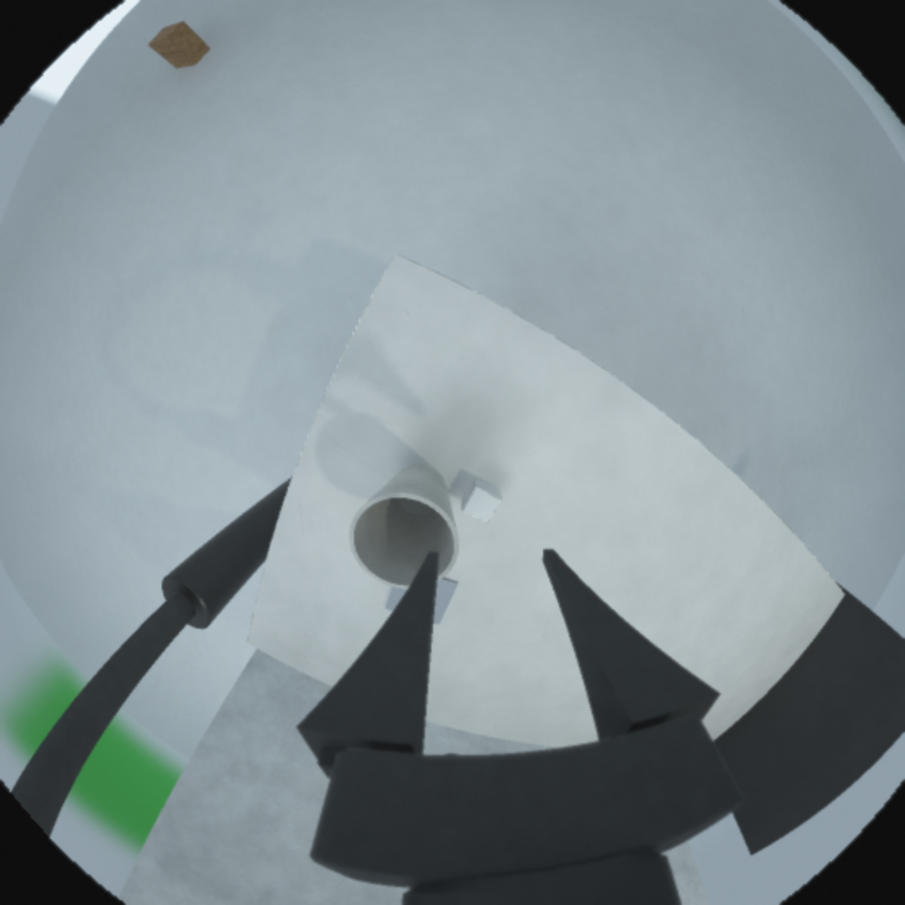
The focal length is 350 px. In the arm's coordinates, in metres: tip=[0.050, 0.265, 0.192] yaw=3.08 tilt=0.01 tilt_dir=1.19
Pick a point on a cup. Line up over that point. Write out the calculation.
Cup: at (406, 527)
Going straight down, the gripper lands at: (478, 471)
Gap right in the picture ~ -0.061 m
Gap up in the picture ~ -0.040 m
Picture right, in the arm's axes = (cos(yaw), sin(yaw)) = (cos(3.08), sin(3.08)) = (-0.998, 0.062)
Picture up, in the arm's axes = (-sin(yaw), cos(yaw)) = (-0.062, -0.998)
Move = gap right * picture right + gap up * picture up = -0.061 * (-0.998, 0.062) + (-0.040) * (-0.062, -0.998) = (0.063, 0.036) m
Target = tip + move = (0.050, 0.265) + (0.063, 0.036) = (0.113, 0.301) m
Distance to move = sqrt(0.063**2 + 0.036**2) = 0.073 m
Lined up to begin with (within 0.02 m)? 0.073 >= 0.02, so no
